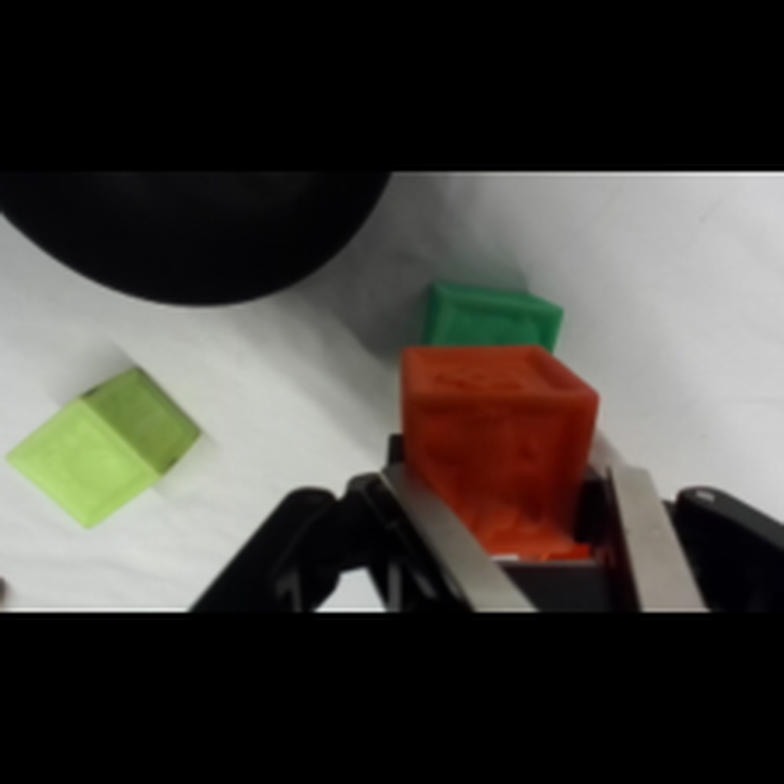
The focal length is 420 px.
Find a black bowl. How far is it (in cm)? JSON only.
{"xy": [194, 229], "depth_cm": 21.4}
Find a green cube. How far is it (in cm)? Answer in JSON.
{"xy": [491, 320], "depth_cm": 18.6}
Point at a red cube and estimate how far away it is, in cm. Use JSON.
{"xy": [495, 439], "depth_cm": 11.7}
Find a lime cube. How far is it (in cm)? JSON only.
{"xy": [106, 449], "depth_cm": 21.0}
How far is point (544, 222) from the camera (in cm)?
22.4
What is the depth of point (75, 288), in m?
0.23
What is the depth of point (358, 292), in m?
0.23
